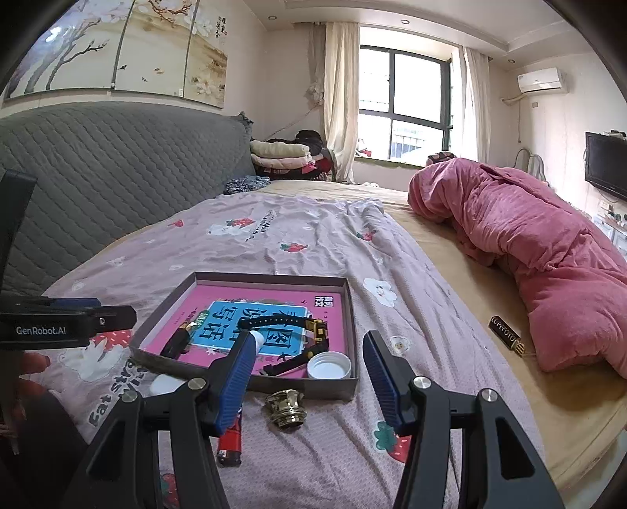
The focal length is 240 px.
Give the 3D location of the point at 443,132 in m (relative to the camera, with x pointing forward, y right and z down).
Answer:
(2.840, 2.037, -2.191)

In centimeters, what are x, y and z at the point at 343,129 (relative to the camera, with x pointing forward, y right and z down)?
(233.8, 36.5, -162.6)

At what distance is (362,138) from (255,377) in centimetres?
366.6

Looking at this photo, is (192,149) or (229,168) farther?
(229,168)

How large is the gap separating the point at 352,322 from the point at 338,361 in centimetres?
7.0

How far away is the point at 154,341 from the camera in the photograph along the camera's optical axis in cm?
29.8

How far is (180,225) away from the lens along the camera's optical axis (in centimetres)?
75.1

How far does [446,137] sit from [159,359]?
4.111 metres

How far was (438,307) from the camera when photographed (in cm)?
40.5

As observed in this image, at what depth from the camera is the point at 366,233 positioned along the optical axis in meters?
0.741

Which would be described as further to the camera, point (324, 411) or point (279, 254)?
point (279, 254)

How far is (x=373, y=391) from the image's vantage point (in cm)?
25.1

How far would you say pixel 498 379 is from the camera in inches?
9.45

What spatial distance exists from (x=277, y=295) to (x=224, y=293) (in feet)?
0.333

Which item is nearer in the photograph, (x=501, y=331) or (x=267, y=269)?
(x=501, y=331)

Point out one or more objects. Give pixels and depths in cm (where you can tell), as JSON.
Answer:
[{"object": "black-and-gold bar", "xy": [504, 334], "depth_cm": 31.8}, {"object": "rolled pink duvet", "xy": [548, 266]}, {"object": "white lid", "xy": [328, 365], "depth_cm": 27.3}, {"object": "yellow-and-black watch", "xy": [317, 326], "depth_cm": 29.6}, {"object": "pink book", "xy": [231, 297], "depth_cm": 42.0}, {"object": "red tube", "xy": [231, 439], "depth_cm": 18.5}]

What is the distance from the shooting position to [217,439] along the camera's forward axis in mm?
191

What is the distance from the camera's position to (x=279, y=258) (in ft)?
1.875
